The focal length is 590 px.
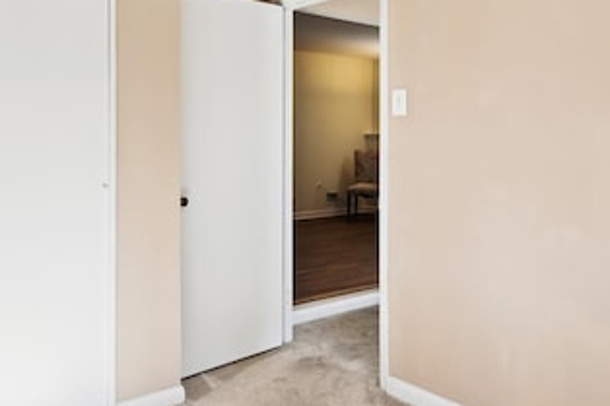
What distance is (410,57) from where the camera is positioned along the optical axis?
274 centimetres

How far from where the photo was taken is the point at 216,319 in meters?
3.34

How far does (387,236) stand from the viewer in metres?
2.99

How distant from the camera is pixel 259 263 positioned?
3.51 m

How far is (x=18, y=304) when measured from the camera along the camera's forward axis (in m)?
2.45

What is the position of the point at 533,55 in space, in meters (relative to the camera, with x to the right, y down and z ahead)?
(0.90, -0.58, 2.28)

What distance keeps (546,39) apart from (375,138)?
21.4ft

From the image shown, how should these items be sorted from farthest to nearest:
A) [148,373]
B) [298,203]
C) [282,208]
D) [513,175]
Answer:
[298,203] > [282,208] > [148,373] > [513,175]

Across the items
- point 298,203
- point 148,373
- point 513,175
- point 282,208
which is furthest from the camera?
point 298,203

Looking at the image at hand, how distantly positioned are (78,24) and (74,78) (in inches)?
9.4

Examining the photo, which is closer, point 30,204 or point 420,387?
point 30,204

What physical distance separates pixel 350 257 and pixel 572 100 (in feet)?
11.9

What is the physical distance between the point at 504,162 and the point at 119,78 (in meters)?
1.70

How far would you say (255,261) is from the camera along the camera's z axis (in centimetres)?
349

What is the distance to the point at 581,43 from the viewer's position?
2130 mm

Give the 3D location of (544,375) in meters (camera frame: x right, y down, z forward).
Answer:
(0.92, 0.65, 2.39)

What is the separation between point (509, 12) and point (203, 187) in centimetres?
177

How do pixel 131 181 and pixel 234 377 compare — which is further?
pixel 234 377

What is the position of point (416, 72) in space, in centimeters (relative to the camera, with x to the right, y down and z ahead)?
(52, -62, 272)

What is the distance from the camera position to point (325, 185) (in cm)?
840

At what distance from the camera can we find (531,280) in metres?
2.39

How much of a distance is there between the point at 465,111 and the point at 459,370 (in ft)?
3.69

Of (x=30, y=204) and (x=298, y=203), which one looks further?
(x=298, y=203)
